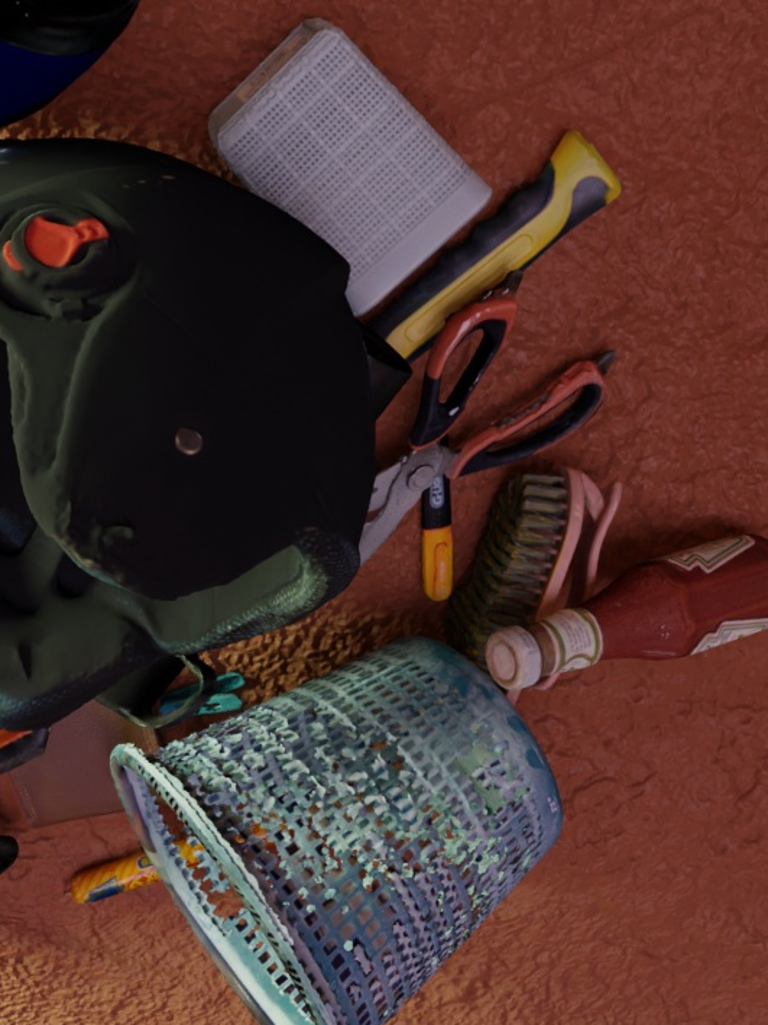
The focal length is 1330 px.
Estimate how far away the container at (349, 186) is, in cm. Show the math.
Opposite edges: (257, 65), (434, 254)
Physical span parallel to the image plane ≈ 12.7 cm
Apparent span = √((434 − 257)² + (254 − 65)²) = 259 px
Distance from the camera = focal length × physical span ÷ apparent span = 1330 × 12.7 ÷ 259 = 65.2 cm
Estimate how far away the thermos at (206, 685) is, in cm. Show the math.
Opposite edges: (409, 365), (149, 730)
Physical span parallel to the image plane ≈ 23.8 cm
Apparent span = √((409 − 149)² + (730 − 365)²) = 448 px
Distance from the camera = focal length × physical span ÷ apparent span = 1330 × 23.8 ÷ 448 = 70.7 cm
